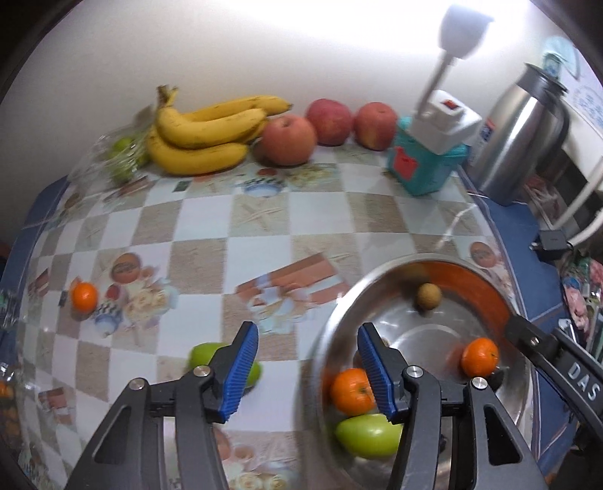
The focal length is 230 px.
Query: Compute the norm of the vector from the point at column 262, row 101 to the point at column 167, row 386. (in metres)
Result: Roughly 0.33 metres
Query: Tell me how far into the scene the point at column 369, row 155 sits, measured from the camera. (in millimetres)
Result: Roughly 310 millimetres
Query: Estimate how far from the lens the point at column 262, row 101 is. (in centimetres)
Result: Roughly 26 centimetres
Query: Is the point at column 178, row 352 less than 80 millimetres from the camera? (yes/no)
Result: No
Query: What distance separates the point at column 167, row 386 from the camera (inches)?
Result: Roughly 3 inches
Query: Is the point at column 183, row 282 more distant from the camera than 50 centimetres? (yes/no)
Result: No
